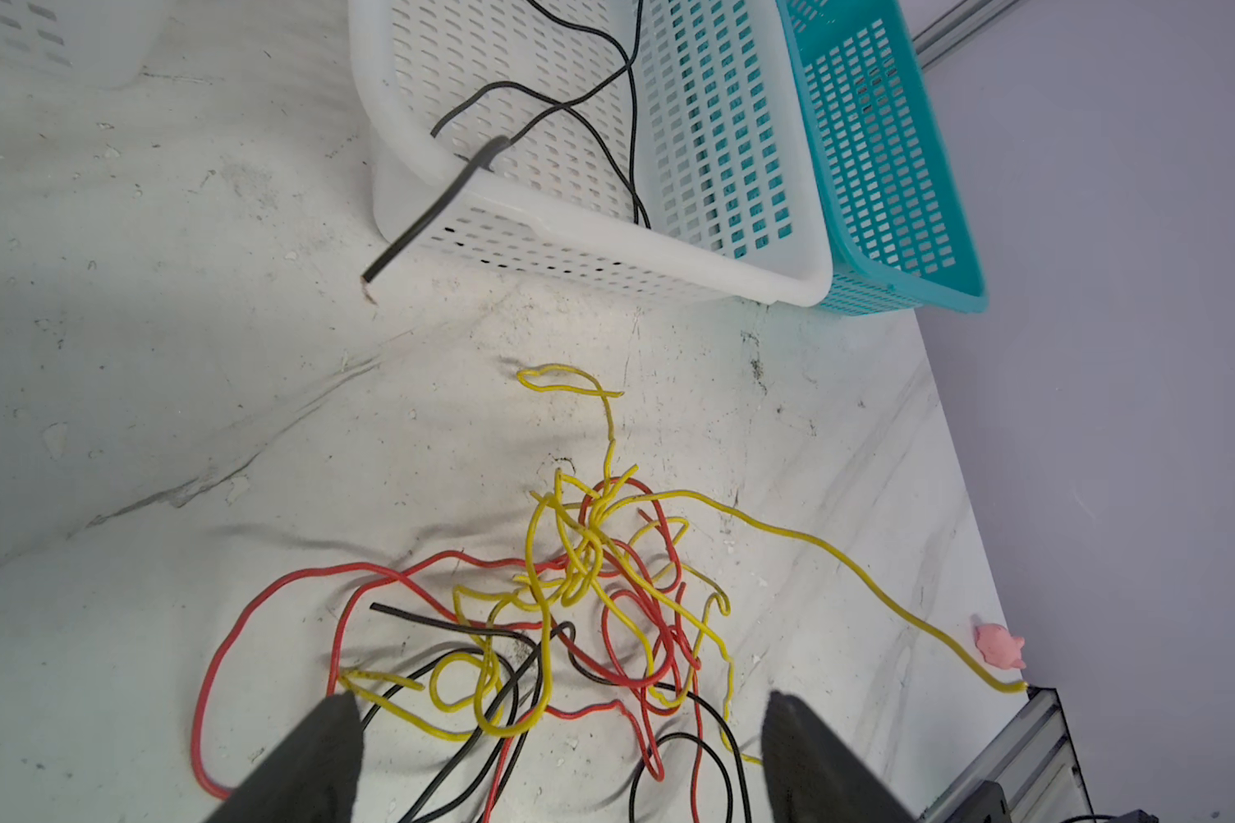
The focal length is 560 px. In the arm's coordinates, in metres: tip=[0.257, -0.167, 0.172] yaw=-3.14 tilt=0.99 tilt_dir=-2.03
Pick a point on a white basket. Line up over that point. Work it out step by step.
White basket: at (448, 32)
Spot straight below the gripper: (333, 687)
Error right in the picture ≈ 0.012 m
Error up in the picture ≈ 0.323 m
Picture right, in the arm's axes = (cos(yaw), sin(yaw)) = (cos(-3.14), sin(-3.14)) = (-1.000, -0.002)
Picture up, in the arm's axes = (-sin(yaw), cos(yaw)) = (0.002, -1.000)
Move = error right × picture right + error up × picture up = 0.012 × (-1.000, -0.002) + 0.323 × (0.002, -1.000) = (-0.011, -0.323) m
New position = tip + move = (0.257, -0.167) + (-0.011, -0.323) = (0.246, -0.490) m
Length of the move = √((-0.011)² + (-0.323)²) = 0.323 m
Lined up before the move (within 0.02 m)? 0.323 ≥ 0.02, so no
